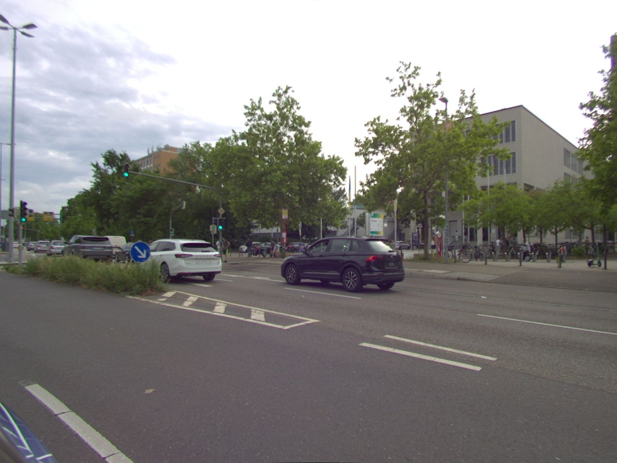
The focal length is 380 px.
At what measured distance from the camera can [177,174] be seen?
55.8 meters

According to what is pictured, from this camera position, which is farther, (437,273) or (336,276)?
(437,273)

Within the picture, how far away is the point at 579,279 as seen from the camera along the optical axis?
13.0m

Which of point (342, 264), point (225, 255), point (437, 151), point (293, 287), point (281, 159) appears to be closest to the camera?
point (342, 264)

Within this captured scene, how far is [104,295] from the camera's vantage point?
10283 mm

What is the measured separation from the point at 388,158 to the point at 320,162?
784 cm

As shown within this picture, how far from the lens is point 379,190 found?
793 inches

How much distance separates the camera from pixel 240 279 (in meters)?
15.2

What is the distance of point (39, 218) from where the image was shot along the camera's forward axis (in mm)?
78838

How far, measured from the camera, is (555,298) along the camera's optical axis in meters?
9.85

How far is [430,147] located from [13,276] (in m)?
19.6

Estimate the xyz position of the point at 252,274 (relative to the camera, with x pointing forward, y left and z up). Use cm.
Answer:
(1762, 256, -192)

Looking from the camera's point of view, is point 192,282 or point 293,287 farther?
point 192,282

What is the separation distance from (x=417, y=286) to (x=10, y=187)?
2485 centimetres

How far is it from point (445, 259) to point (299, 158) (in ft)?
52.0

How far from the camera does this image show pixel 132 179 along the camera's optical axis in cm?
7635

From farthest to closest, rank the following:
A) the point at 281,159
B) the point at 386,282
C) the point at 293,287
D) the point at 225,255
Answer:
1. the point at 281,159
2. the point at 225,255
3. the point at 293,287
4. the point at 386,282

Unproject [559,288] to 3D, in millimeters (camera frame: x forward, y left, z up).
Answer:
(11493, -7634, -1693)

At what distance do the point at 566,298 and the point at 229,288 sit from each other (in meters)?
9.25

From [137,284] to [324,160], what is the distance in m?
23.2

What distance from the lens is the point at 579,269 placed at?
15901mm

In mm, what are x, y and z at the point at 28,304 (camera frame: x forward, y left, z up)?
(8880, 6328, -1606)

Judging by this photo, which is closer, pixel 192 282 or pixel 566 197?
pixel 192 282
